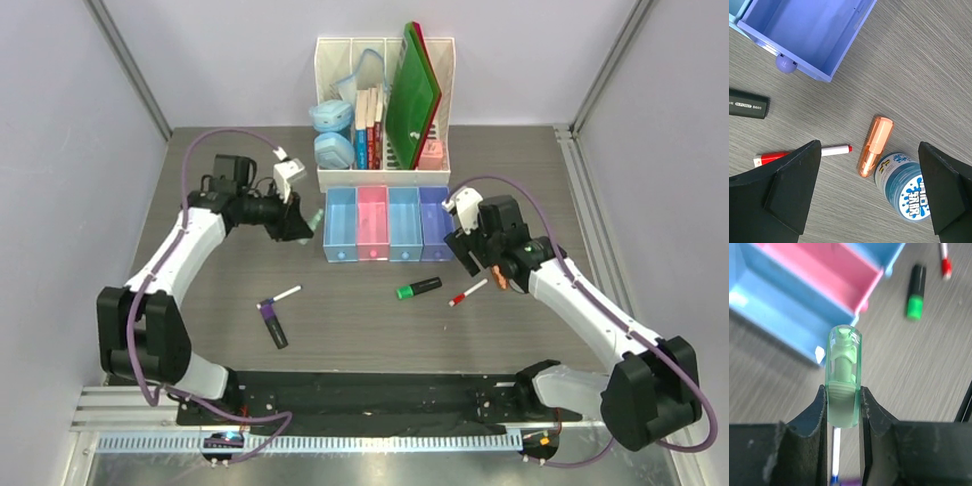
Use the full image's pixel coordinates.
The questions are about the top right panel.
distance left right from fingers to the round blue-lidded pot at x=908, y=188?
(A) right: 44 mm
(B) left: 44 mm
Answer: (A)
